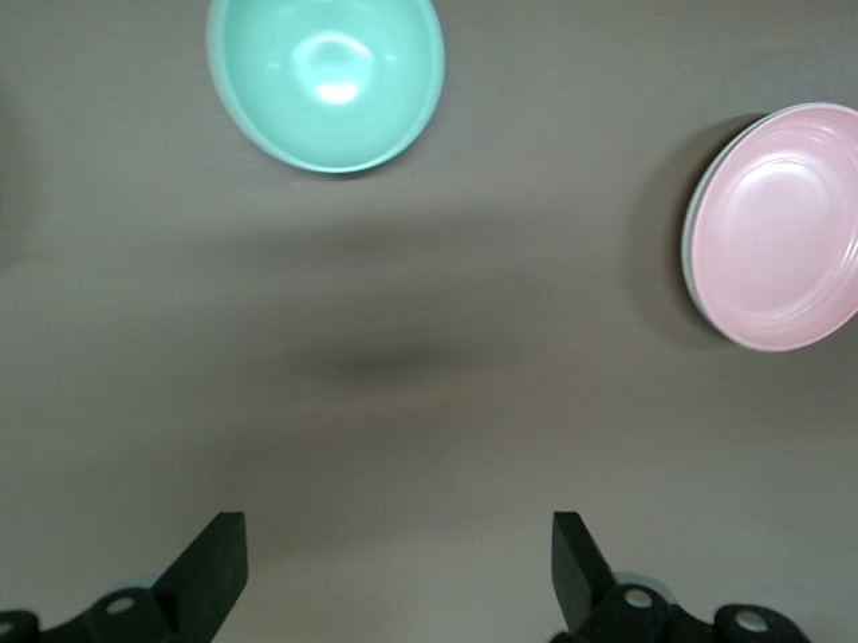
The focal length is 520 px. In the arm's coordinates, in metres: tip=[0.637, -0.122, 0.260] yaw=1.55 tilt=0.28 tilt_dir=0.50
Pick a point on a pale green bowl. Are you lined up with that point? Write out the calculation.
Pale green bowl: at (326, 78)
Where the gripper would land: (372, 300)
Error right in the image ≈ -0.022 m
Error up in the image ≈ 0.161 m
Image right, in the arm's axes = (cos(yaw), sin(yaw)) = (cos(1.55), sin(1.55)) = (0.021, 1.000)
Image up, in the arm's axes = (-sin(yaw), cos(yaw)) = (-1.000, 0.021)
Move = error right × image right + error up × image up = -0.022 × (0.021, 1.000) + 0.161 × (-1.000, 0.021) = (-0.161, -0.019) m
Target = tip + move = (0.637, -0.122) + (-0.161, -0.019) = (0.476, -0.141) m
Length of the move = √((-0.161)² + (-0.019)²) = 0.162 m
Lined up (within 0.02 m)? 0.162 ≥ 0.02, so no
